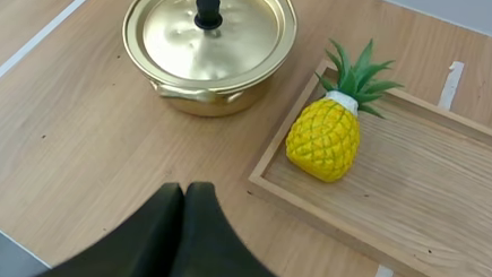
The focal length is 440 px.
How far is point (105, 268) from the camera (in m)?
0.069
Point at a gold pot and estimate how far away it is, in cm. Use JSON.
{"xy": [208, 31], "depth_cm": 42.0}
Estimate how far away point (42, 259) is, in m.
0.370
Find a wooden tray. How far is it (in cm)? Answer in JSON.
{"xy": [480, 215], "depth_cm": 37.5}
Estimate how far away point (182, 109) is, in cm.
43.6
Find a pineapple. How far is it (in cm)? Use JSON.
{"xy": [321, 141], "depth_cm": 36.0}
